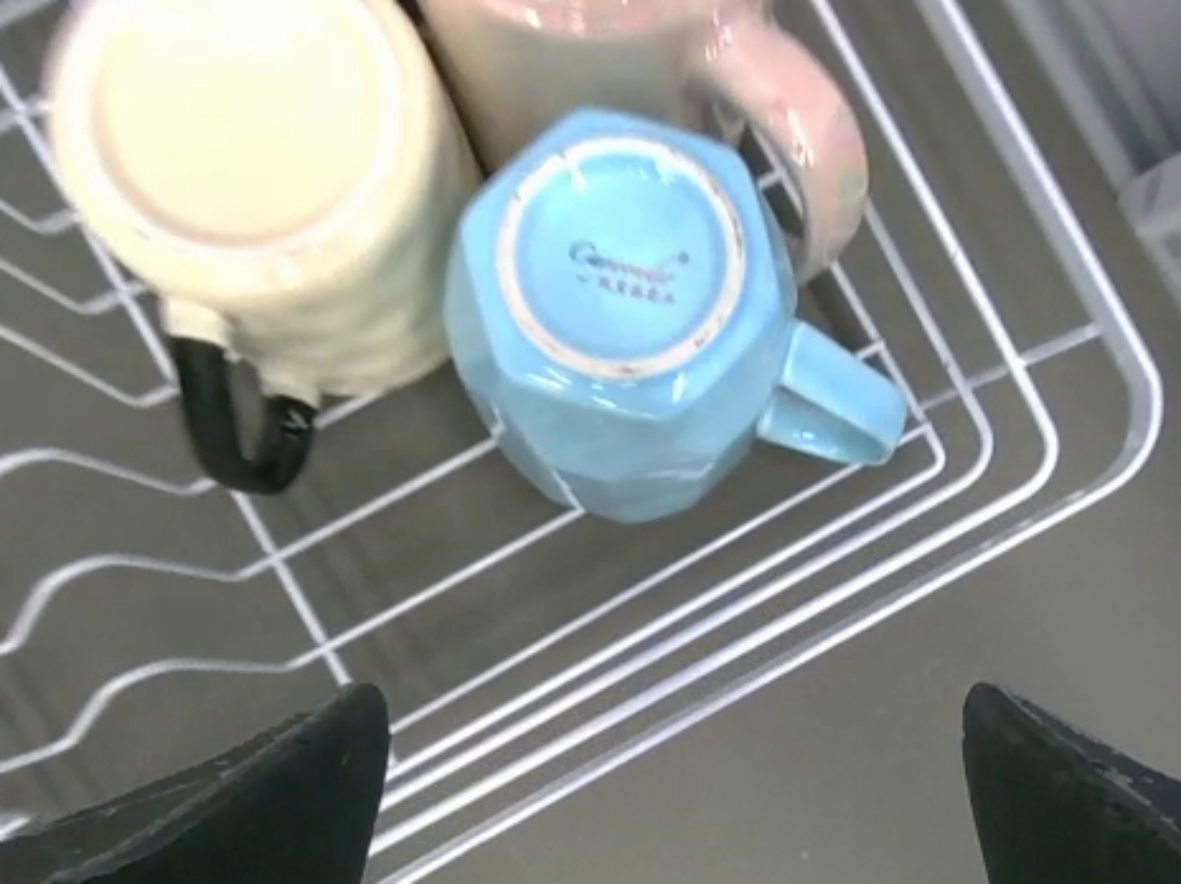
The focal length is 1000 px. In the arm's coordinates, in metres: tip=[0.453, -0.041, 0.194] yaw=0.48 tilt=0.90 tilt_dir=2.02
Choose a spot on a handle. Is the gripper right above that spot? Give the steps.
Handle: at (836, 410)
Where the gripper would land: (656, 646)
Gap right in the image ≈ 0.041 m
Gap up in the image ≈ 0.061 m
Image right, in the arm's axes = (cos(yaw), sin(yaw)) = (cos(0.48), sin(0.48)) = (0.887, 0.462)
Image up, in the arm's axes = (-sin(yaw), cos(yaw)) = (-0.462, 0.887)
Move = gap right * image right + gap up * image up = 0.041 * (0.887, 0.462) + 0.061 * (-0.462, 0.887) = (0.008, 0.073) m
Target = tip + move = (0.453, -0.041) + (0.008, 0.073) = (0.461, 0.032) m
Distance to move = sqrt(0.008^2 + 0.073^2) = 0.073 m
Lined up (within 0.02 m)? 0.073 >= 0.02, so no
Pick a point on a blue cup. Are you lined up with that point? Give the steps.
Blue cup: at (628, 339)
Where the gripper would land: (656, 646)
Gap right in the image ≈ -0.008 m
Gap up in the image ≈ 0.065 m
Image right, in the arm's axes = (cos(yaw), sin(yaw)) = (cos(0.48), sin(0.48)) = (0.887, 0.462)
Image up, in the arm's axes = (-sin(yaw), cos(yaw)) = (-0.462, 0.887)
Move = gap right * image right + gap up * image up = -0.008 * (0.887, 0.462) + 0.065 * (-0.462, 0.887) = (-0.037, 0.054) m
Target = tip + move = (0.453, -0.041) + (-0.037, 0.054) = (0.416, 0.013) m
Distance to move = sqrt((-0.037)^2 + 0.054^2) = 0.065 m
Lined up (within 0.02 m)? 0.065 >= 0.02, so no
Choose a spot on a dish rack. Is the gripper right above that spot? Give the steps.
Dish rack: at (102, 618)
Where the gripper would land: (656, 646)
Gap right in the image ≈ -0.175 m
Gap up in the image ≈ 0.008 m
Image right, in the arm's axes = (cos(yaw), sin(yaw)) = (cos(0.48), sin(0.48)) = (0.887, 0.462)
Image up, in the arm's axes = (-sin(yaw), cos(yaw)) = (-0.462, 0.887)
Move = gap right * image right + gap up * image up = -0.175 * (0.887, 0.462) + 0.008 * (-0.462, 0.887) = (-0.159, -0.074) m
Target = tip + move = (0.453, -0.041) + (-0.159, -0.074) = (0.294, -0.115) m
Distance to move = sqrt((-0.159)^2 + (-0.074)^2) = 0.175 m
Lined up (within 0.02 m)? 0.175 >= 0.02, so no
